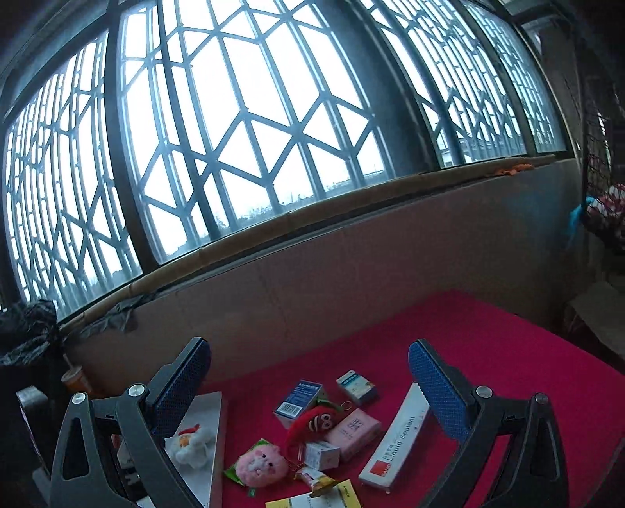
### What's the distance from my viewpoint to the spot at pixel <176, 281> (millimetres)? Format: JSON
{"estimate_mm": 496}

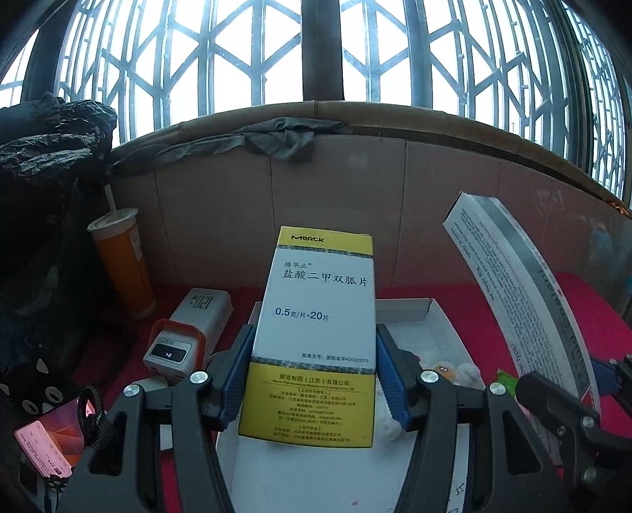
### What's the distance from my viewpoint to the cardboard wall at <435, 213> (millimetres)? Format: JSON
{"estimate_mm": 359}

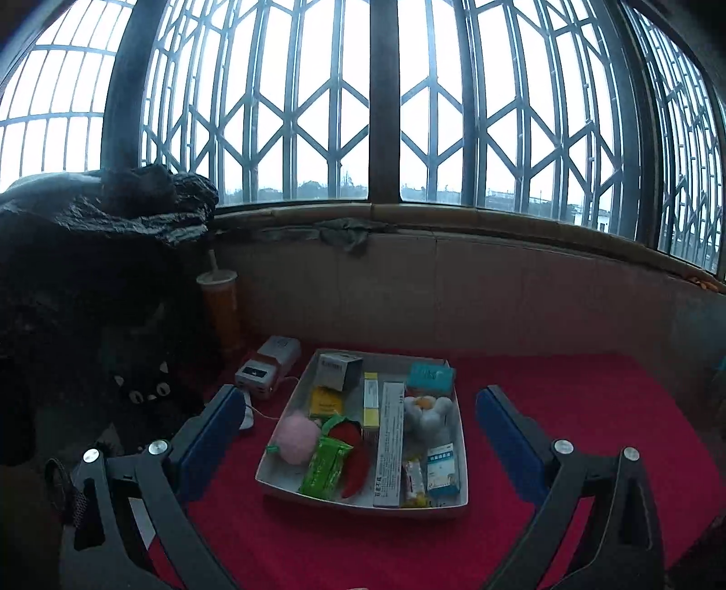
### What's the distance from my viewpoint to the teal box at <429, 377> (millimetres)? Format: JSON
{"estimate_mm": 438}

